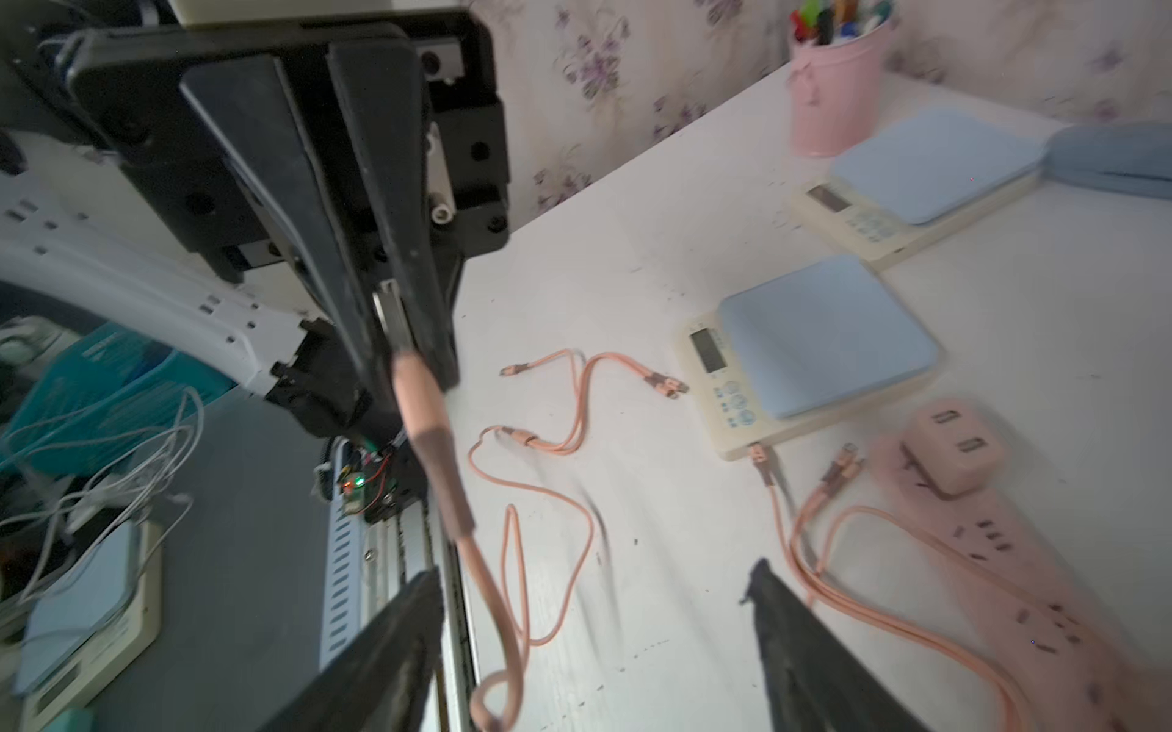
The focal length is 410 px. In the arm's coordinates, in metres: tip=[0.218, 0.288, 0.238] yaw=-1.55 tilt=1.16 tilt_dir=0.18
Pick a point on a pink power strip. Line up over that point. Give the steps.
Pink power strip: at (1064, 669)
Going straight down, the gripper lands at: (713, 671)
Gap right in the image ≈ 0.170 m
Gap up in the image ≈ -0.003 m
Image right, in the arm's axes = (cos(yaw), sin(yaw)) = (cos(-1.55), sin(-1.55)) = (0.021, -1.000)
Image up, in the arm's axes = (-sin(yaw), cos(yaw)) = (1.000, 0.021)
Move = gap right * image right + gap up * image up = 0.170 * (0.021, -1.000) + (-0.003) * (1.000, 0.021) = (0.001, -0.170) m
Goal = tip + move = (0.218, 0.288) + (0.001, -0.170) = (0.219, 0.118) m
Length of the move = sqrt(0.001^2 + (-0.170)^2) = 0.170 m
Lined up before the move (within 0.02 m)? 0.170 >= 0.02, so no
